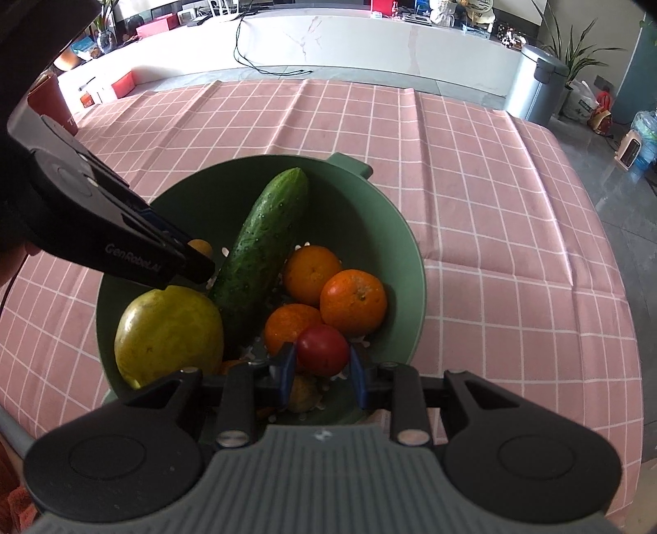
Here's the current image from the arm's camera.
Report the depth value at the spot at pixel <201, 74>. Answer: The spot at pixel <201, 74> sits about 137.2 cm away.
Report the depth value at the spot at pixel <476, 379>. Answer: The spot at pixel <476, 379> sits about 8.0 cm away.
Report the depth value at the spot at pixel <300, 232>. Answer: The spot at pixel <300, 232> sits about 23.0 cm away.
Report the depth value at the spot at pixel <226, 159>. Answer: The spot at pixel <226, 159> sits about 32.6 cm away.
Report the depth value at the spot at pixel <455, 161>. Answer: The spot at pixel <455, 161> sits about 32.4 cm away.
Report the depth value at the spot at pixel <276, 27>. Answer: The spot at pixel <276, 27> sits about 114.6 cm away.
